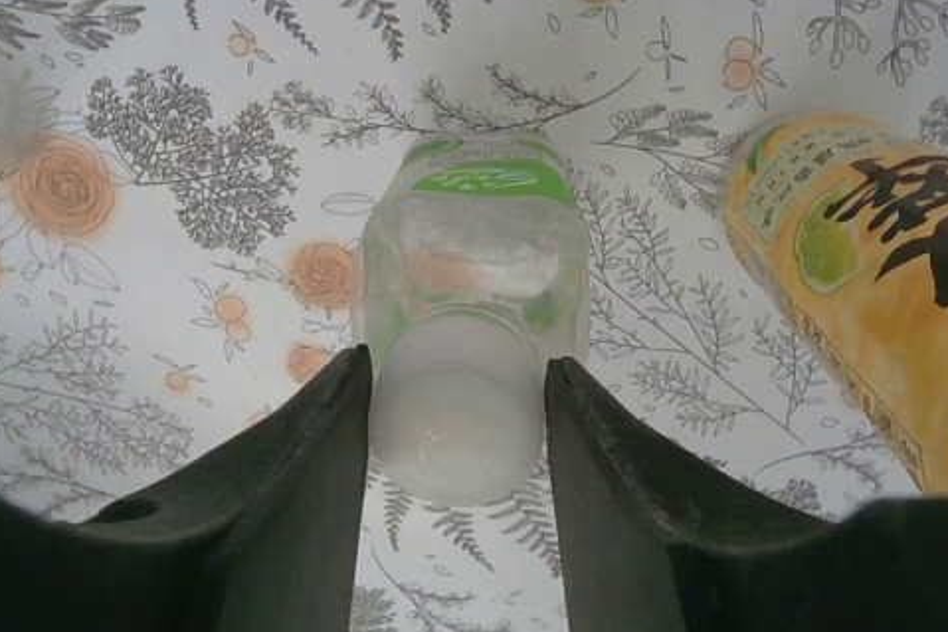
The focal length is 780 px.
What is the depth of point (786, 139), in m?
0.242
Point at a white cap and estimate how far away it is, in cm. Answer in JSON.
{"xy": [456, 407], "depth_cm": 13.5}
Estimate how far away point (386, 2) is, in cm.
26.7
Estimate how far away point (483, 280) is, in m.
0.156
